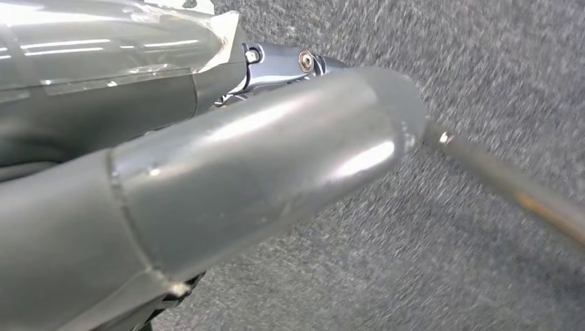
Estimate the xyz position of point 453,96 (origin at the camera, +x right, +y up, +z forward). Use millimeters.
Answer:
(90, 37, 166)

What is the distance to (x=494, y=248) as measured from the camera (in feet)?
0.620

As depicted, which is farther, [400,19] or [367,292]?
[367,292]

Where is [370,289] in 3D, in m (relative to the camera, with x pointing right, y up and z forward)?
(0.059, -0.097, 0.227)

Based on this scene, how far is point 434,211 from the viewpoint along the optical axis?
19.0 centimetres

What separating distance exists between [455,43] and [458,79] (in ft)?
0.063

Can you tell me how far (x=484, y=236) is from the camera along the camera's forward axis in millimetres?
187

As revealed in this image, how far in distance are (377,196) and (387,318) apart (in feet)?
0.361

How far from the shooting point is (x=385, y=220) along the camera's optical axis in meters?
0.201

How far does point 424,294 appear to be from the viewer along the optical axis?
0.711 feet

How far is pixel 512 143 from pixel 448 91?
47mm

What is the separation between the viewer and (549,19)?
144 mm

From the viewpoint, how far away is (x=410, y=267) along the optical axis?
21.1cm

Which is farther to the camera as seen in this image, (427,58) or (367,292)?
(367,292)

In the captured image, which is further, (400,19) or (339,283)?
(339,283)

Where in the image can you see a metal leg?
[510, 192]

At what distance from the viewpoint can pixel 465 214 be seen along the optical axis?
0.185 m

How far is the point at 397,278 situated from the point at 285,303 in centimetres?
9.7
